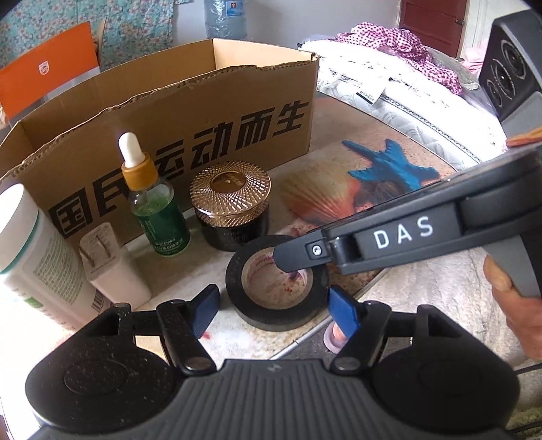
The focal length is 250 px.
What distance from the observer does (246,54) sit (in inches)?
10.13

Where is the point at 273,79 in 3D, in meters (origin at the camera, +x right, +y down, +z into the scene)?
(0.000, -0.121, 0.176)

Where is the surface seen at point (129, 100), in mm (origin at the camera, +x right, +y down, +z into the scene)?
(-87, -80, 121)

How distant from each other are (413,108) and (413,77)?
2.64 inches

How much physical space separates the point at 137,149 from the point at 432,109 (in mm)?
492

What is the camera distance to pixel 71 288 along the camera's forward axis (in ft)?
0.381

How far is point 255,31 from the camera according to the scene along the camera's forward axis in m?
1.436

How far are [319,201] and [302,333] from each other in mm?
121

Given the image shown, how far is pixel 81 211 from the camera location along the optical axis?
5.69 inches

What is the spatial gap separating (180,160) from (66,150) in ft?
0.291

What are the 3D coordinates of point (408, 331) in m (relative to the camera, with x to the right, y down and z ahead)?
(0.051, 0.038, 0.080)

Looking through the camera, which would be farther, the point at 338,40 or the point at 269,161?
the point at 338,40

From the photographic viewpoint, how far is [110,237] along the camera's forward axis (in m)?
0.140

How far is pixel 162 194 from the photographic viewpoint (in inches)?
5.97

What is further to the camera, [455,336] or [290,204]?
[290,204]

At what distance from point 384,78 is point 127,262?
1.802 feet

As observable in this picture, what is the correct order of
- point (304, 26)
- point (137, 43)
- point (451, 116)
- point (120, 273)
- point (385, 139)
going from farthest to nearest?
point (304, 26), point (137, 43), point (451, 116), point (385, 139), point (120, 273)

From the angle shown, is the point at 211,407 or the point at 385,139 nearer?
the point at 211,407

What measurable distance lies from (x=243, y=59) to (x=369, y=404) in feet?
1.139

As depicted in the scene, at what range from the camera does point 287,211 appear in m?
0.219

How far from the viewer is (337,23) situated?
1652 millimetres

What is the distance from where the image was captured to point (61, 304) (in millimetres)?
109

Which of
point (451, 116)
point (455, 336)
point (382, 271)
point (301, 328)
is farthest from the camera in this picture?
point (451, 116)
